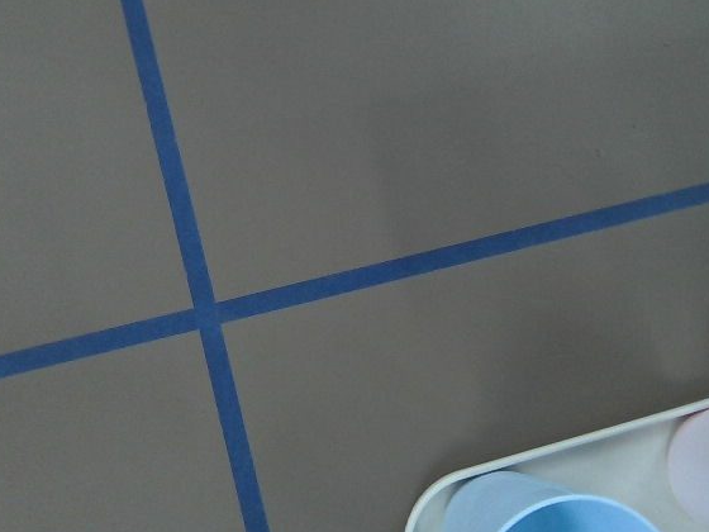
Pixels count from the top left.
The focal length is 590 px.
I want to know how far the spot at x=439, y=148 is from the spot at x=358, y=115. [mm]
42
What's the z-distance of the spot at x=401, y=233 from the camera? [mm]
281
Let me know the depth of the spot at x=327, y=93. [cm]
28.6
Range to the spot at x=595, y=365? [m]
0.280
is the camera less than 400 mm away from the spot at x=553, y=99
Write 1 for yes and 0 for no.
1
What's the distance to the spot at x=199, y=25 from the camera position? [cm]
28.5
